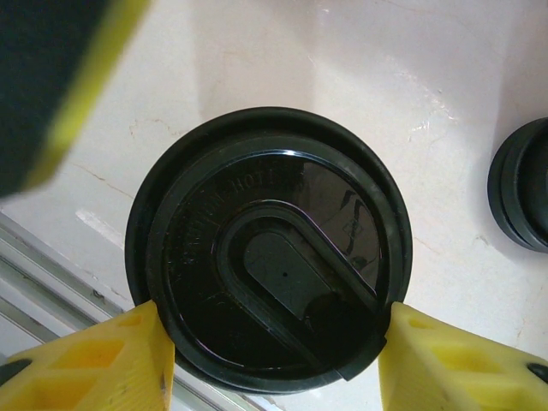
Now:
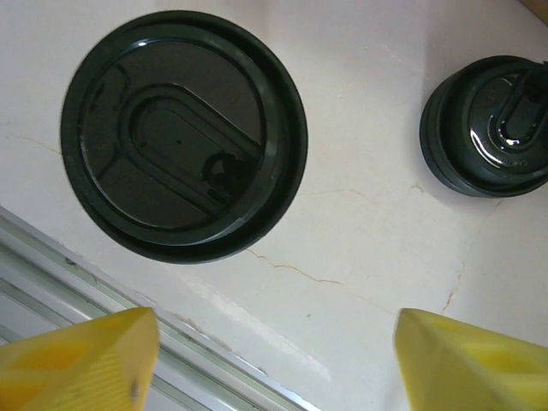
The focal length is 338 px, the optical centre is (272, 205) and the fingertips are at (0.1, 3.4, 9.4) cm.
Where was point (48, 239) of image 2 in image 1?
[78, 270]
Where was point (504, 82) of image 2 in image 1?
out of view
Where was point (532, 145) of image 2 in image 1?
out of view
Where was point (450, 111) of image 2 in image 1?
[529, 166]
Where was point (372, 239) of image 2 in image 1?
[432, 290]
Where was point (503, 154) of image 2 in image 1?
out of view
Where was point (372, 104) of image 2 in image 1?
[442, 150]
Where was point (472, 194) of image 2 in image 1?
[539, 250]
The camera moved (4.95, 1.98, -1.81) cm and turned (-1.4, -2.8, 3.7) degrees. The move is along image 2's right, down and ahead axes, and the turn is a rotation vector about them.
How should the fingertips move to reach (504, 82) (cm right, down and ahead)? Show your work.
In image 1: out of view, so can't triangulate
Estimated depth ≈ 19.5 cm
Right of the camera ≈ 13.6 cm
Down from the camera ≈ -7.2 cm
From the fingertips = (right, down, depth) − fingertips = (13.6, -7.2, 19.5) − (0.1, 3.4, 9.4) = (13.5, -10.6, 10.1) cm
Between the fingers? no
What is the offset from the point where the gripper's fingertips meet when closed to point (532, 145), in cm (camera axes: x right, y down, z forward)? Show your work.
In image 1: out of view, so can't triangulate
Estimated depth ≈ 19.9 cm
Right of the camera ≈ 15.5 cm
Down from the camera ≈ -3.6 cm
From the fingertips = (right, down, depth) − fingertips = (15.5, -3.6, 19.9) − (0.1, 3.4, 9.4) = (15.4, -7.0, 10.5) cm
Between the fingers? no
